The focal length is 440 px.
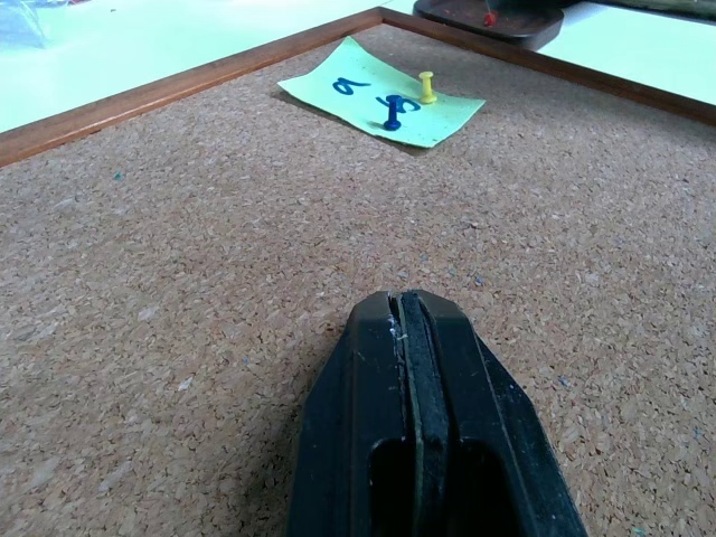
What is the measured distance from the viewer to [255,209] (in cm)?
14.0

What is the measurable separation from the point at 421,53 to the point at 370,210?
5.69 inches

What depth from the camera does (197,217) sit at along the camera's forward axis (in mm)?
136

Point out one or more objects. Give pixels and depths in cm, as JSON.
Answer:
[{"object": "tray", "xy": [489, 18], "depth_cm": 28.7}, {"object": "blue pin", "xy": [392, 112], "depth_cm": 18.3}, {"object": "yellow pin", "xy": [425, 85], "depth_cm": 19.8}]

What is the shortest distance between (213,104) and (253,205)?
74mm

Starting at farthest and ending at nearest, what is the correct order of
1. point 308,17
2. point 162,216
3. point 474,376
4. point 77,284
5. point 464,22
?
point 308,17 > point 464,22 > point 162,216 > point 77,284 > point 474,376

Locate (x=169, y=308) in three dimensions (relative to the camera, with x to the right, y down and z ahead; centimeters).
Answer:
(-4.8, 0.9, 11.2)

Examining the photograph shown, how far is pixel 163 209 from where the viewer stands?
0.138 m

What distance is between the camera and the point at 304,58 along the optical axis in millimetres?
228

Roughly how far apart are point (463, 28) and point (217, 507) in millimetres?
296

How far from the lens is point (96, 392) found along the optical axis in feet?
0.311

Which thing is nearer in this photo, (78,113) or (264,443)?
(264,443)

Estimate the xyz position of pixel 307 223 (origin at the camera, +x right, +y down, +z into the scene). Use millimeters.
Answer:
(-16, -15, 137)

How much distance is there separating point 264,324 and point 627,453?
3.36 inches

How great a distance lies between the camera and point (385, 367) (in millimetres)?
69

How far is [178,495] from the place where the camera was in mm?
82

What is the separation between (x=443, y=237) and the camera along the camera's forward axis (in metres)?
0.136

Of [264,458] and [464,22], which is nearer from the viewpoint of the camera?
[264,458]
